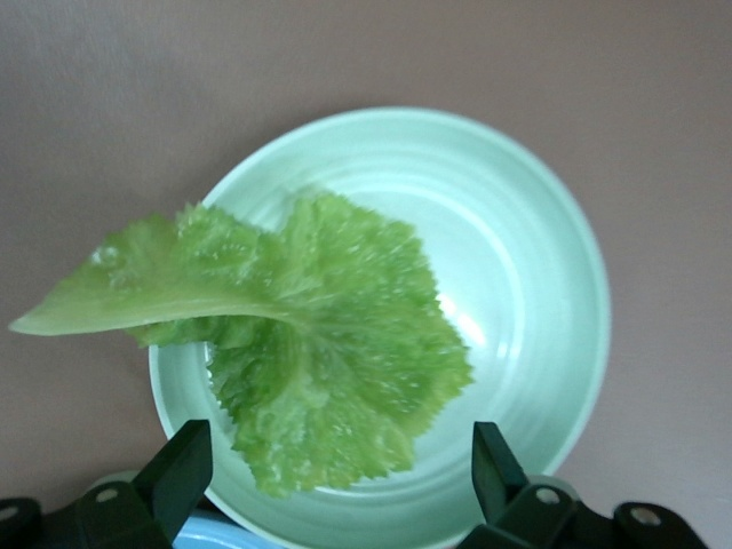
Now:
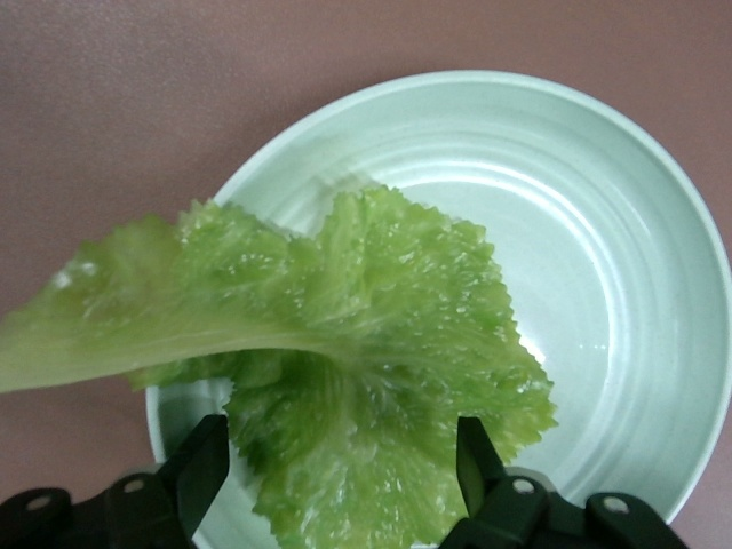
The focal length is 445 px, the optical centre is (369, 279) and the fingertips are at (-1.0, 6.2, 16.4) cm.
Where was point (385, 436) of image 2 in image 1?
[336, 390]
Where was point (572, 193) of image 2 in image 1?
[481, 202]
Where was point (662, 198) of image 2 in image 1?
[548, 205]
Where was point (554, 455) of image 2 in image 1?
[475, 407]
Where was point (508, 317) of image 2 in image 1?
[433, 297]
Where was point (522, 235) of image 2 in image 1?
[445, 232]
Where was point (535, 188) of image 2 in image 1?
[453, 197]
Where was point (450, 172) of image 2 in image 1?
[386, 183]
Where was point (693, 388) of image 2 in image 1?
[579, 352]
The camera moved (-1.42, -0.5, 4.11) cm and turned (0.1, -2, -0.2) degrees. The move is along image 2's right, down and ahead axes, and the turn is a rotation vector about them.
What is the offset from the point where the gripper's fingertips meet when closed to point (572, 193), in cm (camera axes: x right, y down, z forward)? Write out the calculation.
Same point in image 1: (481, 202)
Lens distortion: small
With the camera's turn undone = (481, 202) rotated by (-0.1, 2, 0.2) degrees = (498, 202)
Shift in x = 498 − 572 = -74 px
Pixels from centre = 498 − 369 = 129 px
Depth = (focal length × move right − pixels from centre × move ahead) / shift = (445 × (-1.42) − 129 × 4.11) / (-74) = (-631.9 − 530.19) / (-74) = -1162.09 / (-74) = 15.7 cm
Right of the camera = (x − centre x) × depth / focal length = (572 − 369) × 15.7 / 445 = 7.2 cm
Down from the camera = (y − centre y) × depth / focal length = (193 − 279) × 15.7 / 445 = -3.0 cm
Offset = (right, down, depth) − fingertips = (7.2, -3.0, 15.7) − (-1.0, 6.2, 16.4) = (8.2, -9.2, -0.7) cm
Between the fingers? no
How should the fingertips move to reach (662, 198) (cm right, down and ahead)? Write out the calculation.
Same point in image 1: (548, 205)
Lens distortion: small
With the camera's turn undone = (548, 205) rotated by (-0.1, 2, 0.2) degrees = (567, 205)
Shift in x = 567 − 662 = -95 px
Pixels from centre = 567 − 369 = 198 px
Depth = (focal length × move right − pixels from centre × move ahead) / shift = (445 × (-1.42) − 198 × 4.11) / (-95) = (-631.9 − 813.78) / (-95) = -1445.68 / (-95) = 15.2 cm
Right of the camera = (x − centre x) × depth / focal length = (662 − 369) × 15.2 / 445 = 10.0 cm
Down from the camera = (y − centre y) × depth / focal length = (198 − 279) × 15.2 / 445 = -2.8 cm
Offset = (right, down, depth) − fingertips = (10.0, -2.8, 15.2) − (-1.0, 6.2, 16.4) = (11.0, -9.0, -1.2) cm
Between the fingers? no
